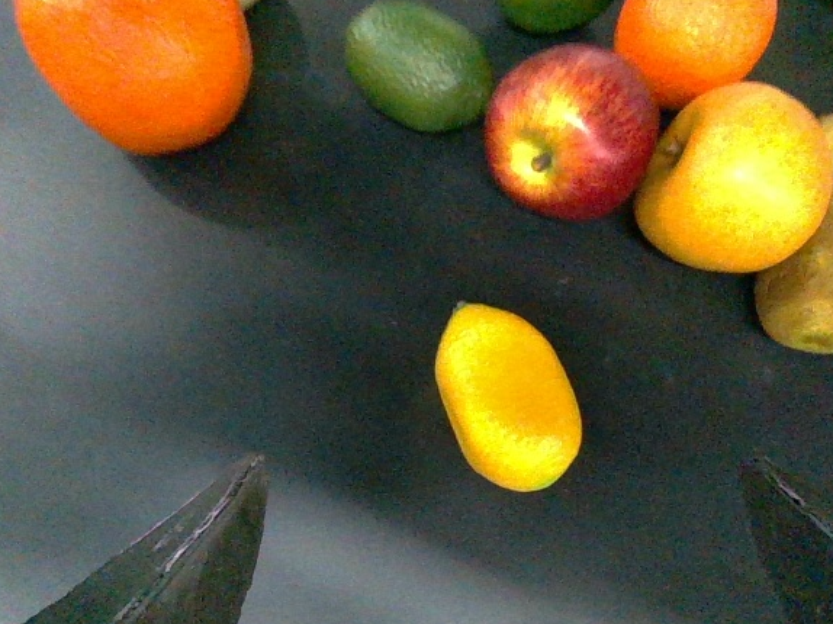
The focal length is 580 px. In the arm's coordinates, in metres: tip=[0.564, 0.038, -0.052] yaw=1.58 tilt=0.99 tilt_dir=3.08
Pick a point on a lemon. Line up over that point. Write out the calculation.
Lemon: at (508, 401)
Spot straight below the gripper: (422, 567)
Offset right in the image ~ 0.024 m
Offset up in the image ~ 0.053 m
Image right, in the arm's axes = (cos(yaw), sin(yaw)) = (cos(1.58), sin(1.58)) = (-0.009, 1.000)
Image up, in the arm's axes = (-sin(yaw), cos(yaw)) = (-1.000, -0.009)
Move = offset right * image right + offset up * image up = 0.024 * (-0.009, 1.000) + 0.053 * (-1.000, -0.009) = (-0.053, 0.024) m
Target = tip + move = (0.564, 0.038) + (-0.053, 0.024) = (0.511, 0.062) m
Distance to move = sqrt((-0.053)**2 + 0.024**2) = 0.058 m
Lined up already (within 0.02 m)? 0.058 >= 0.02, so no
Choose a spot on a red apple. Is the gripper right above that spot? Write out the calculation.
Red apple: at (571, 131)
Spot straight below the gripper: (422, 567)
Offset right in the image ~ 0.049 m
Offset up in the image ~ 0.164 m
Image right, in the arm's axes = (cos(yaw), sin(yaw)) = (cos(1.58), sin(1.58)) = (-0.009, 1.000)
Image up, in the arm's axes = (-sin(yaw), cos(yaw)) = (-1.000, -0.009)
Move = offset right * image right + offset up * image up = 0.049 * (-0.009, 1.000) + 0.164 * (-1.000, -0.009) = (-0.164, 0.048) m
Target = tip + move = (0.564, 0.038) + (-0.164, 0.048) = (0.400, 0.086) m
Distance to move = sqrt((-0.164)**2 + 0.048**2) = 0.171 m
Lined up (within 0.02 m)? 0.171 >= 0.02, so no
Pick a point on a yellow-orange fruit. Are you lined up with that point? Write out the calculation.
Yellow-orange fruit: at (735, 173)
Spot straight below the gripper: (422, 567)
Offset right in the image ~ 0.111 m
Offset up in the image ~ 0.142 m
Image right, in the arm's axes = (cos(yaw), sin(yaw)) = (cos(1.58), sin(1.58)) = (-0.009, 1.000)
Image up, in the arm's axes = (-sin(yaw), cos(yaw)) = (-1.000, -0.009)
Move = offset right * image right + offset up * image up = 0.111 * (-0.009, 1.000) + 0.142 * (-1.000, -0.009) = (-0.143, 0.110) m
Target = tip + move = (0.564, 0.038) + (-0.143, 0.110) = (0.421, 0.148) m
Distance to move = sqrt((-0.143)**2 + 0.110**2) = 0.180 m
Lined up (within 0.02 m)? 0.180 >= 0.02, so no
